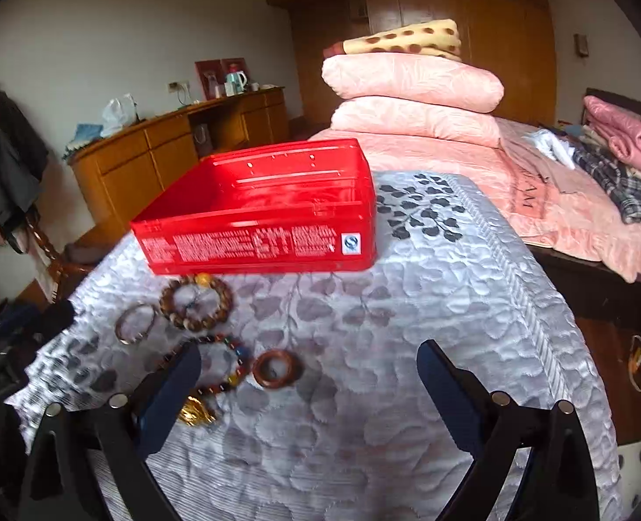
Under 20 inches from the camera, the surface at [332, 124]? no
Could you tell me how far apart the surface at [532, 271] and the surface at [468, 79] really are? around 31.2 inches
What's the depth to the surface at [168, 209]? around 11.7 inches
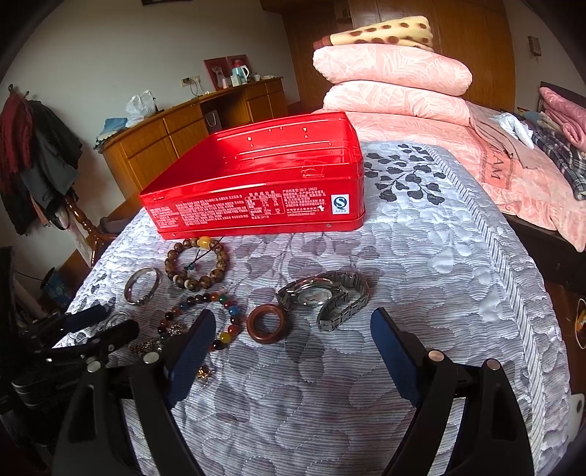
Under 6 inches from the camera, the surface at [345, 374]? yes
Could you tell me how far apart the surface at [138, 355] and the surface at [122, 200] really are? around 78.0 inches
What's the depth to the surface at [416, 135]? around 22.5 inches
